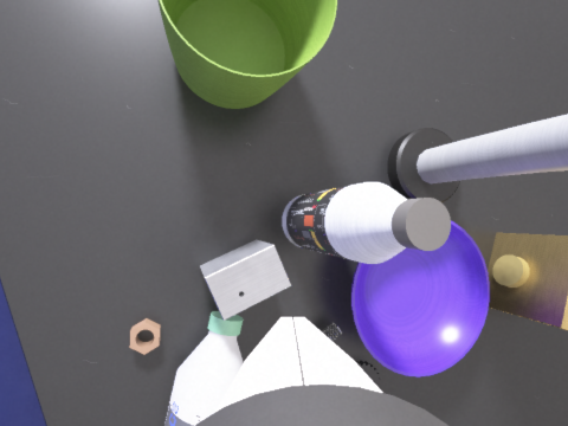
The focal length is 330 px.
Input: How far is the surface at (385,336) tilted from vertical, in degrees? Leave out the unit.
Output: 51
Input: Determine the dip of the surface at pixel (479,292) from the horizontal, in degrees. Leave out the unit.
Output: 64
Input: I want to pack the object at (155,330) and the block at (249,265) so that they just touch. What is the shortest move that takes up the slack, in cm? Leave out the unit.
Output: 5.7
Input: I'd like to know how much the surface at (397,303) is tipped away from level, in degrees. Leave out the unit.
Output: 0
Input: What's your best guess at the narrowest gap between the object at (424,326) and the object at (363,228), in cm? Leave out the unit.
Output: 2.2
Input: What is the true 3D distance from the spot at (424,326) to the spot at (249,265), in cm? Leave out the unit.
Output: 24.4
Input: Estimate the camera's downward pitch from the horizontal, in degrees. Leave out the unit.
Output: 73
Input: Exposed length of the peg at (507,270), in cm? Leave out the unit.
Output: 1.0
